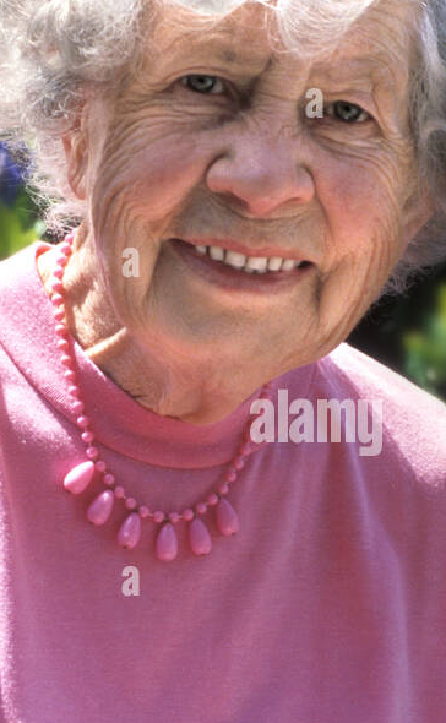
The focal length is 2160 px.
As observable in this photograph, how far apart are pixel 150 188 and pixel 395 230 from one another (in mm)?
276

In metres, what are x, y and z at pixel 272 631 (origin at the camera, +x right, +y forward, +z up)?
(0.05, 2.20, -0.28)

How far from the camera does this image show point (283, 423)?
2.31m

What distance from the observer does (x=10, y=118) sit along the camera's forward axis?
2.35 meters

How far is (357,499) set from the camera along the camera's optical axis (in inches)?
90.0

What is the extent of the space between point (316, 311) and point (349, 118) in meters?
0.19

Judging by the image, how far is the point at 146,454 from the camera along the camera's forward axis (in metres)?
2.19

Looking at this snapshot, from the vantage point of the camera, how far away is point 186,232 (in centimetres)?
207

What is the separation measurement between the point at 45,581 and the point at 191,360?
0.26 m

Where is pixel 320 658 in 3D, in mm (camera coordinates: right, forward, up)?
(100, 2213, -307)

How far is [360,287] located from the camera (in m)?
2.17

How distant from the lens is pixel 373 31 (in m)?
2.08

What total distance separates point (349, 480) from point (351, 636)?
0.56 ft

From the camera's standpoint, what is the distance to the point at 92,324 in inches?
87.0

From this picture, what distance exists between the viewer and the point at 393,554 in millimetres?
2301

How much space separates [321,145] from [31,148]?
0.41m

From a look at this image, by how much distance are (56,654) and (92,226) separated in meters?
0.42

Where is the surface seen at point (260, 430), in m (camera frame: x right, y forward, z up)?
(0.04, 2.27, -0.07)
